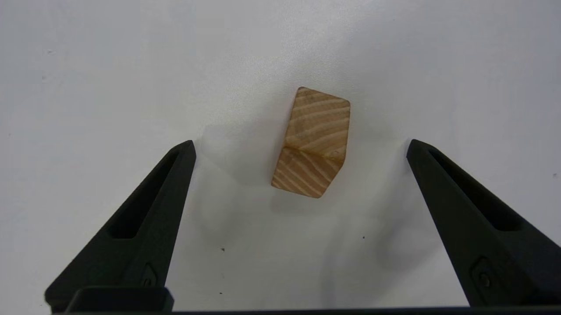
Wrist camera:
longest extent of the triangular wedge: 4.7 cm
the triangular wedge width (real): 2.5 cm
